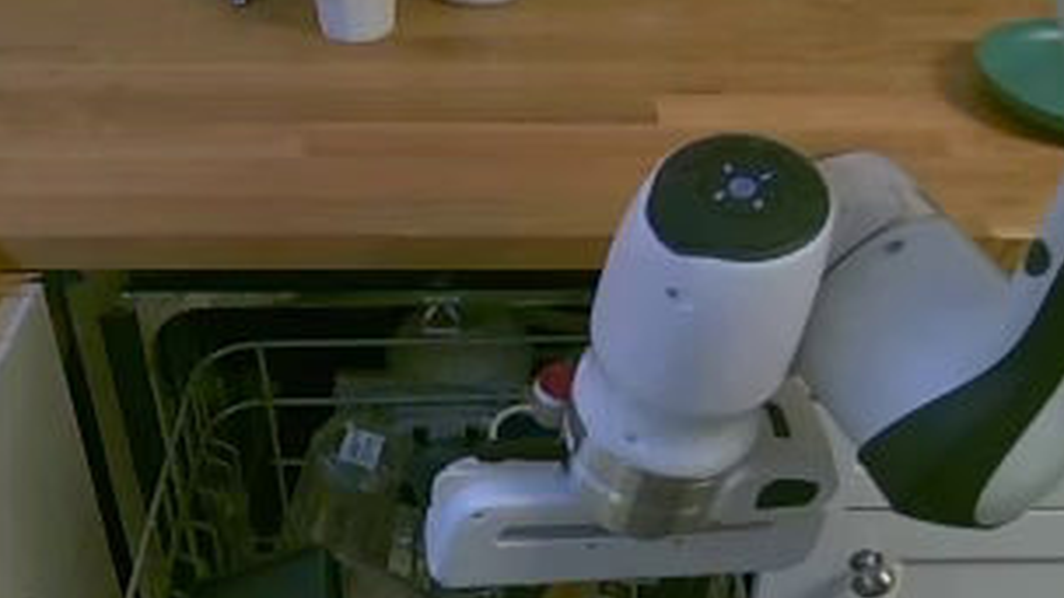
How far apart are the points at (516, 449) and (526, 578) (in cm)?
8.7
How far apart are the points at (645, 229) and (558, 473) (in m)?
0.158
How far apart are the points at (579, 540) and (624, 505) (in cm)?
6.1
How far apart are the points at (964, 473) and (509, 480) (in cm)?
20.6
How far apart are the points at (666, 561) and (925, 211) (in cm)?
21.8
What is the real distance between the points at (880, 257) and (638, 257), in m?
0.111
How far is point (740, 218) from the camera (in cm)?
53.1
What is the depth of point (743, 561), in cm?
71.2
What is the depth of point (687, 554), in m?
0.700
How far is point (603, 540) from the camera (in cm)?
68.1
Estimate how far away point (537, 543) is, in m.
0.676
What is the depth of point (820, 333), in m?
0.591
